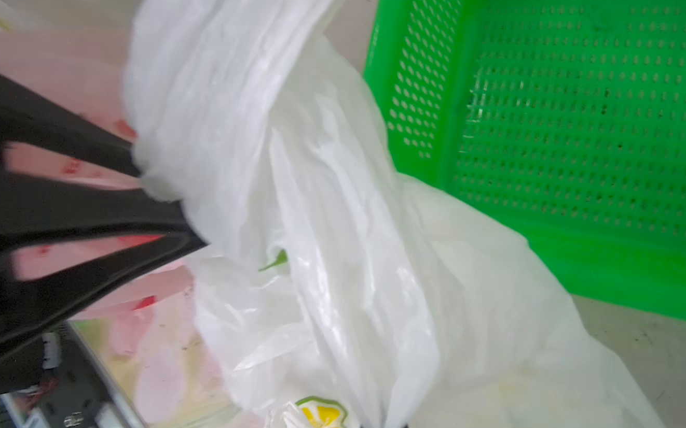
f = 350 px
The distance between the lens and point (x=284, y=113) is 0.084 meters.
The depth of point (x=465, y=188) is 0.264 meters.
Between point (x=84, y=296) and point (x=502, y=43), the nearer to the camera turns out to be point (x=84, y=296).
Point (x=481, y=131) and point (x=84, y=296) sit about 0.257 meters from each other.
In the depth comparison of point (x=269, y=143) and point (x=85, y=360), the closer one is point (x=269, y=143).
The z-distance from the camera to point (x=481, y=131) is 0.267 meters.
